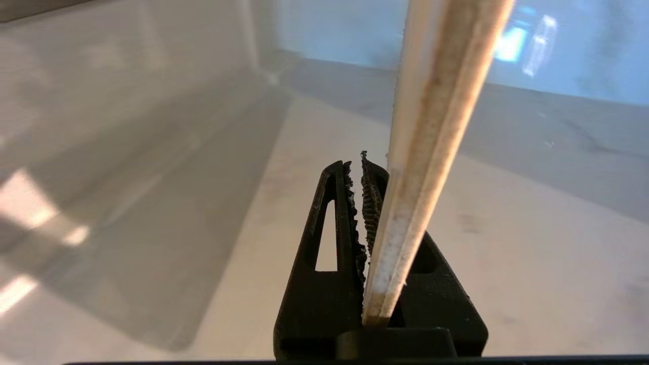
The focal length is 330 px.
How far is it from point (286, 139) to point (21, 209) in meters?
0.280

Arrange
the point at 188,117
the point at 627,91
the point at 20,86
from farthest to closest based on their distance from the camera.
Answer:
1. the point at 627,91
2. the point at 188,117
3. the point at 20,86

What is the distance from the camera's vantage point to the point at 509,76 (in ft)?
1.916

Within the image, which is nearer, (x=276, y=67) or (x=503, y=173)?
(x=503, y=173)

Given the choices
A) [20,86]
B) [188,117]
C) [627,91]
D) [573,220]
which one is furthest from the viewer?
[627,91]

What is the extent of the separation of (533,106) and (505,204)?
0.266 meters

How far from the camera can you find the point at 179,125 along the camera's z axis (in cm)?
43.1

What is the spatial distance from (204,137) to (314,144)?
146 mm

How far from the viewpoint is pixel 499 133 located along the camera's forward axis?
1.580ft

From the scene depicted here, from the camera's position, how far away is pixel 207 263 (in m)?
0.293

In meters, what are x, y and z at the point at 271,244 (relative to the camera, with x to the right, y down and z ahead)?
(-0.049, 0.057, 0.305)

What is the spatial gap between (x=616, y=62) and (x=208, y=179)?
25.46 inches

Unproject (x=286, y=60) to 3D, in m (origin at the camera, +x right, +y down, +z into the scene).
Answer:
(-0.071, -0.233, 0.618)

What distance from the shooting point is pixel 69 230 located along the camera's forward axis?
0.312 metres

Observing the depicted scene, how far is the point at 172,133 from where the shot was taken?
0.419 meters

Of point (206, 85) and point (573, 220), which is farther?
point (206, 85)

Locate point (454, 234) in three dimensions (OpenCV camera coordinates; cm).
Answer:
(13.7, 5.4, 34.4)

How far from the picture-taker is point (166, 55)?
402mm

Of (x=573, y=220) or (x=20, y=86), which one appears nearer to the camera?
(x=20, y=86)

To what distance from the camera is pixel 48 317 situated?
26.1cm

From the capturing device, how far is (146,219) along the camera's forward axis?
334 millimetres

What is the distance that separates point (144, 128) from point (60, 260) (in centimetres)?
17.4

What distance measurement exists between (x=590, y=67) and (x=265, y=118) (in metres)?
0.538
